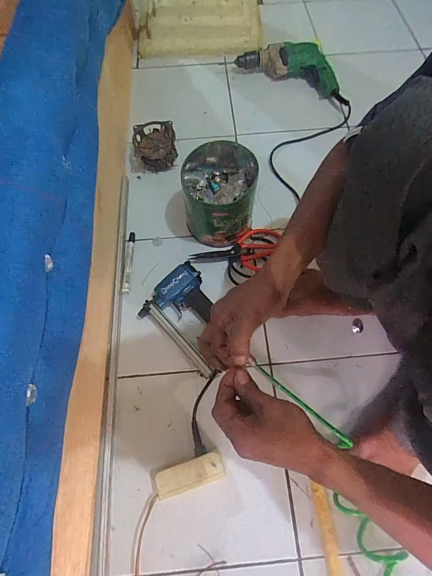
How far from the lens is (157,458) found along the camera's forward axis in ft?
1.753

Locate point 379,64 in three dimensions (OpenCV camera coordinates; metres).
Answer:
(0.463, -0.634, 0.889)

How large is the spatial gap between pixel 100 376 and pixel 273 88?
83.9 centimetres

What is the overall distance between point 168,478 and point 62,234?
389mm

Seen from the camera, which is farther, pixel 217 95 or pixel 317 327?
pixel 217 95

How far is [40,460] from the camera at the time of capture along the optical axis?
30.9cm

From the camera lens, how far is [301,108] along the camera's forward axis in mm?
827

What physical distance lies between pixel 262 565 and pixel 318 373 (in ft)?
1.017

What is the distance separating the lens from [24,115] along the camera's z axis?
1.224 feet

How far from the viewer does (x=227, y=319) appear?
14.45 inches

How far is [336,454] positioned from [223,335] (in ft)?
0.552

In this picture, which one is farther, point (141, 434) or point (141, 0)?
point (141, 0)

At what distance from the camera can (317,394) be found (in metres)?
0.569

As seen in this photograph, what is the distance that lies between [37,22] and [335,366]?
0.775 metres

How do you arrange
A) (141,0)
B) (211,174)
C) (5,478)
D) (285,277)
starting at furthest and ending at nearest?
(141,0)
(211,174)
(285,277)
(5,478)

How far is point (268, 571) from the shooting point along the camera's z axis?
0.474m

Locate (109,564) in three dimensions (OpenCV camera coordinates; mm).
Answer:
(-164, 426, 482)

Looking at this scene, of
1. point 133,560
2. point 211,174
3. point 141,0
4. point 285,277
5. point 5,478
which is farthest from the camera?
point 141,0

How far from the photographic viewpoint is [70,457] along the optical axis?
1.408 feet

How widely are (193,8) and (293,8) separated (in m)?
0.321

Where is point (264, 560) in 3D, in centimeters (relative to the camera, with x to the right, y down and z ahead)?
(7.4, 41.9, 48.1)

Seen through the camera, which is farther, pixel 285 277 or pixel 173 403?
pixel 173 403

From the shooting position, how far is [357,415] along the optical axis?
54.8cm
